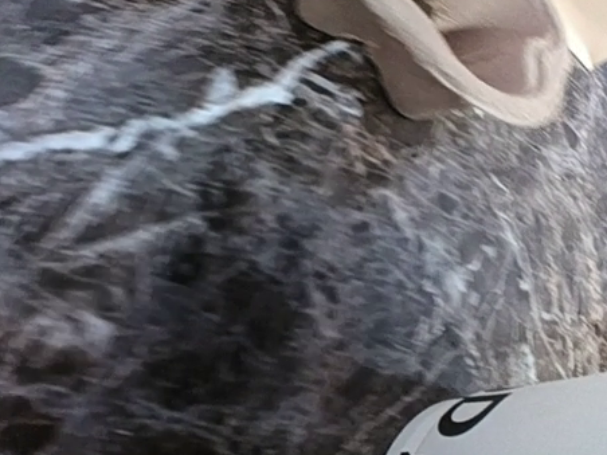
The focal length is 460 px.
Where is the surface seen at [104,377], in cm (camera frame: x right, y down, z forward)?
(-4.5, 3.4, 9.3)

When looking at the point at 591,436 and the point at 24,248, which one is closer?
the point at 591,436

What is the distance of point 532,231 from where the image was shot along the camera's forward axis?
175mm

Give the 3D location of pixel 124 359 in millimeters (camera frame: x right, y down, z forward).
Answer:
(-41, 30, 96)

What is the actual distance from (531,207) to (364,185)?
0.286 ft

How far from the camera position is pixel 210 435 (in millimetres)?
100

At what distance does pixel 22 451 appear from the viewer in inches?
3.13

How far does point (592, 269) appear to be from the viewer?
0.638ft

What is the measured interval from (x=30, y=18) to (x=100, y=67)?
0.028 meters

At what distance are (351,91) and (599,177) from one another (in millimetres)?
168

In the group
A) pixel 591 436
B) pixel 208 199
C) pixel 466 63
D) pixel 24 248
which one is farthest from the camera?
pixel 466 63

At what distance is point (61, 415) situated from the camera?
8.6 centimetres

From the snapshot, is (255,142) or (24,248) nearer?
(24,248)

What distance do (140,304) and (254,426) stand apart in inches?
1.60

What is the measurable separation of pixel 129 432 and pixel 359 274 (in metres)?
0.075

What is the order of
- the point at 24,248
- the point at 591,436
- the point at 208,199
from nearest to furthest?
the point at 591,436, the point at 24,248, the point at 208,199

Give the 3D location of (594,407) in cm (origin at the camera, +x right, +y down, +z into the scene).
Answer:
(6.2, 3.8, 7.9)

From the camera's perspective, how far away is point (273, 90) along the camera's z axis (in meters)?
0.134

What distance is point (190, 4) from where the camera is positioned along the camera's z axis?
12.9 centimetres

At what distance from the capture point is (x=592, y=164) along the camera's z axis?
22.1 centimetres

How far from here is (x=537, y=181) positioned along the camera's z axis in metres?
0.187

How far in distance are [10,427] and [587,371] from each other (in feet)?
0.707

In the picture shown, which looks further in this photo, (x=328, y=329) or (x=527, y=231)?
(x=527, y=231)
